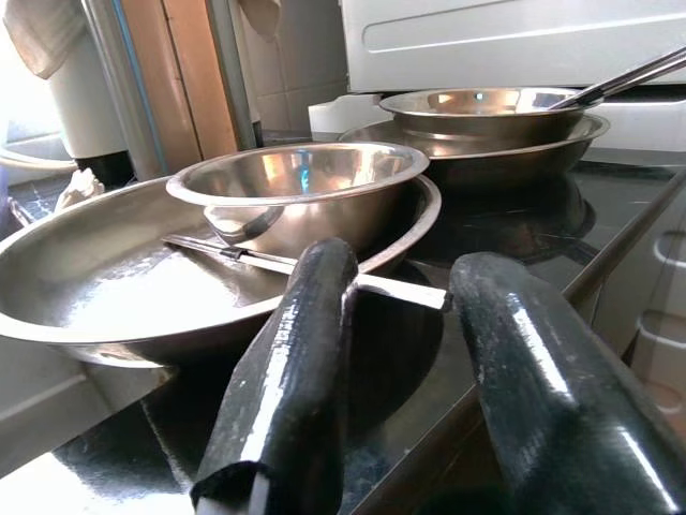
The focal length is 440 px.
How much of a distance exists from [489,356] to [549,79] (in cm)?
43.8

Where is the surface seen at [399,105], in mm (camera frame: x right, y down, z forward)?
(45, -115, 344)

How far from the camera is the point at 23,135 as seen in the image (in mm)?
480

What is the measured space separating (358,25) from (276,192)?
1.328ft

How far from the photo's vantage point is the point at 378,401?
0.428 feet

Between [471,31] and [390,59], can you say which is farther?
[390,59]

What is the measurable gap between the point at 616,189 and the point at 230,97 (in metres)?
0.310

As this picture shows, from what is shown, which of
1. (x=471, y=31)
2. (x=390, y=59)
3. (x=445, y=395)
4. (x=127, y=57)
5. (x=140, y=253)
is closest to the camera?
(x=445, y=395)

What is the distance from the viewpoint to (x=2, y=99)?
0.462 m

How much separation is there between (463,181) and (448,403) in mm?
165

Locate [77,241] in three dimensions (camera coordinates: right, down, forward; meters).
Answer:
(-0.138, -0.004, 0.224)

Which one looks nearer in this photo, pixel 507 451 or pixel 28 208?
pixel 507 451

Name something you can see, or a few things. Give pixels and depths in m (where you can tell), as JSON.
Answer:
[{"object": "steel bowl", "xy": [295, 188]}, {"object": "flat metal utensil", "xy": [209, 247], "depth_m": 0.226}]

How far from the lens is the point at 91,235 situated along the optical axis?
232 mm

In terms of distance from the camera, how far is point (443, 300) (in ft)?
0.306

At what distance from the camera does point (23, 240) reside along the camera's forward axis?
20.0 centimetres

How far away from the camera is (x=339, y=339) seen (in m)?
0.066

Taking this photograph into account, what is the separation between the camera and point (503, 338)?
0.067 m
